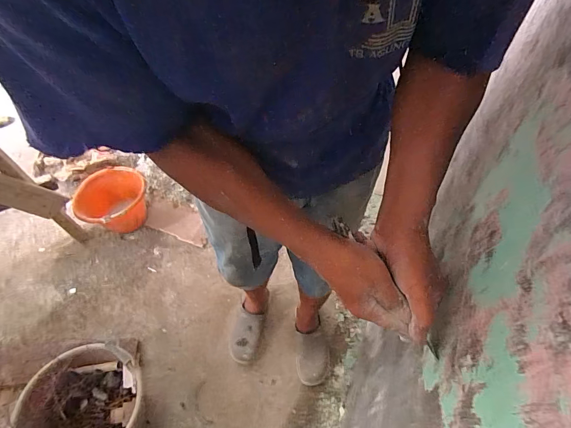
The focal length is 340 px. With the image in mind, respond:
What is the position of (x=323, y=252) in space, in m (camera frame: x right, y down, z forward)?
(0.040, 0.041, 0.360)

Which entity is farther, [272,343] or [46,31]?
[272,343]

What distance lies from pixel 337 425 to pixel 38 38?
1.052m

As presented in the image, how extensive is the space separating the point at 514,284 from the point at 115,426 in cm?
97.3

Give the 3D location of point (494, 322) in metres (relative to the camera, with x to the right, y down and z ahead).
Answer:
(0.169, 0.088, 0.276)

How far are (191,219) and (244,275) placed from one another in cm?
67.8

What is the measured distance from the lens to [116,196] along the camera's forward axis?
1.307m

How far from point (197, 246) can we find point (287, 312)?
0.429m

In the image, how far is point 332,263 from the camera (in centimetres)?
35.7

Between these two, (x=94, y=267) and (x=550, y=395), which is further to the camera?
(x=94, y=267)

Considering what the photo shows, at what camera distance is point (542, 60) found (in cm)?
35.4

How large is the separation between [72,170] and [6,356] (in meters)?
0.695

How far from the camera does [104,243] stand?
1308 mm

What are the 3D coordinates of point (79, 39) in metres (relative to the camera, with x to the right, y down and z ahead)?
(-0.158, -0.133, 0.260)

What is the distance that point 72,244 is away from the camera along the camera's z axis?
1.307 m

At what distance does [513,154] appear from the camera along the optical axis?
0.350 meters

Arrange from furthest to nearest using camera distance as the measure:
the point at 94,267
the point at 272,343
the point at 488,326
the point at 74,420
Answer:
the point at 94,267, the point at 272,343, the point at 74,420, the point at 488,326

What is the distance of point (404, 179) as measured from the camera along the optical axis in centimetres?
37.4

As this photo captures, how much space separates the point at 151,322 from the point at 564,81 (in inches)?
46.25

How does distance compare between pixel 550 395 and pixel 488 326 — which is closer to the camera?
pixel 550 395

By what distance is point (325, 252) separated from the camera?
1.181ft

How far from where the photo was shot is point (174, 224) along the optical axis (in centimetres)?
135.5

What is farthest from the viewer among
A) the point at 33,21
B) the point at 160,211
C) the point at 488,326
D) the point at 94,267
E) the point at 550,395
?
the point at 160,211
